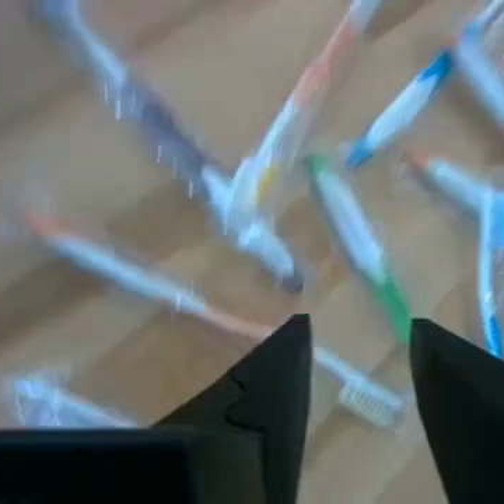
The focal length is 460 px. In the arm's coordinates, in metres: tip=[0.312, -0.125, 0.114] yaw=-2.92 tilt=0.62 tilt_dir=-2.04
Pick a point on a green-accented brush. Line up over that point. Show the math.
Green-accented brush: pixel (359, 252)
Where the gripper would land: (249, 324)
Offset right in the picture: about 0.054 m
Offset up in the picture: about 0.034 m
Picture right, in the arm's axes = (cos(yaw), sin(yaw)) = (cos(-2.92), sin(-2.92)) = (-0.976, -0.220)
Picture up, in the arm's axes = (-sin(yaw), cos(yaw)) = (0.220, -0.976)
Move = offset right * picture right + offset up * picture up = 0.054 * (-0.976, -0.220) + 0.034 * (0.220, -0.976) = (-0.045, -0.045) m
New position = tip + move = (0.312, -0.125) + (-0.045, -0.045) = (0.267, -0.170) m
Distance to move = sqrt((-0.045)^2 + (-0.045)^2) = 0.064 m
Lined up already (within 0.02 m)? 0.064 >= 0.02, so no
